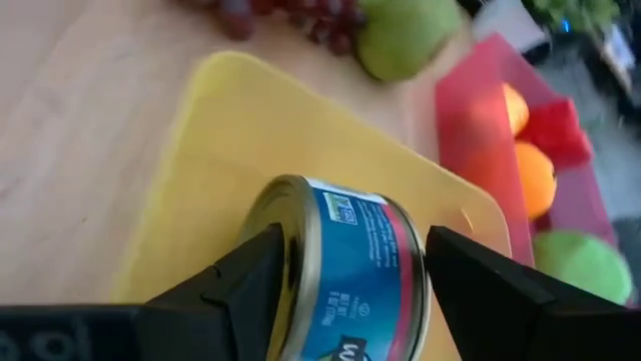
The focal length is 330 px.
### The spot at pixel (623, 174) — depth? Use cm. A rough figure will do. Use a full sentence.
In camera coordinates, the spot at pixel (623, 174) has a depth of 306 cm.

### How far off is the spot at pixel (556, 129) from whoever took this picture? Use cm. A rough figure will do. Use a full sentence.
Relative to the camera, the spot at pixel (556, 129) sits at a depth of 33 cm.

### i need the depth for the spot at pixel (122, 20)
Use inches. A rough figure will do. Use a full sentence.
Measured from the camera, the spot at pixel (122, 20) is 6 in away.

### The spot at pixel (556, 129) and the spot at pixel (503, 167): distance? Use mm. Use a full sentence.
A straight line from the spot at pixel (556, 129) to the spot at pixel (503, 167) would be 150 mm long.

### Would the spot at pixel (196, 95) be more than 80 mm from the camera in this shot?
yes

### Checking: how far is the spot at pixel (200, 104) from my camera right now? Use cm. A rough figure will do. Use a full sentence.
The range from the camera to the spot at pixel (200, 104) is 16 cm.

